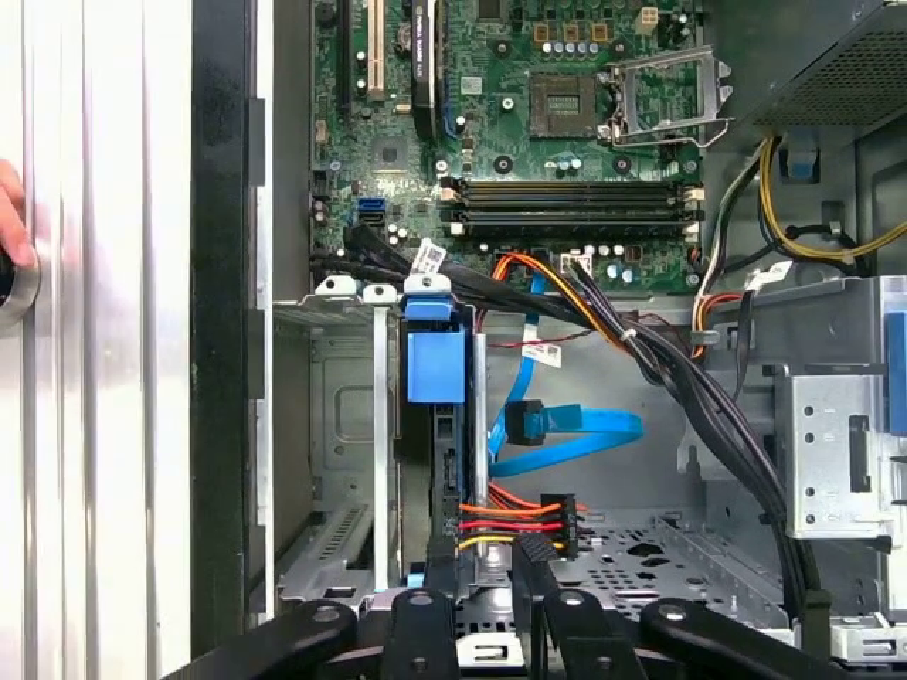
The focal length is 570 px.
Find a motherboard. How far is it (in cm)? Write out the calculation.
Pixel: (479, 126)
Endpoints: (312, 147), (702, 147)
Size in pixels = 702 - 312 = 390 px
Real size ≈ 24.5 cm
Distance = focal length · real size / size in pixels = 570 · 24.5 / 390 = 35.8 cm
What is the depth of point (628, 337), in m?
0.293
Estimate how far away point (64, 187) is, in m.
0.370
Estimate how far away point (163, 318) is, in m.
0.370
